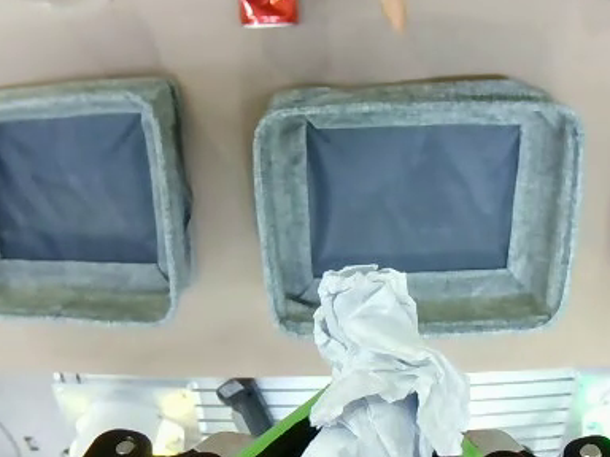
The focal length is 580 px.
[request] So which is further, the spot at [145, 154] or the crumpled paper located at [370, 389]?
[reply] spot at [145, 154]
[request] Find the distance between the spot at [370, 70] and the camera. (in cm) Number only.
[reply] 51.9
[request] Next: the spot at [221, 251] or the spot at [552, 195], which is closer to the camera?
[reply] spot at [552, 195]
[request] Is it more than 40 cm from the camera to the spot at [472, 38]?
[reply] yes
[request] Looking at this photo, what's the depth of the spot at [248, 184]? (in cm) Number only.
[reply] 56.8
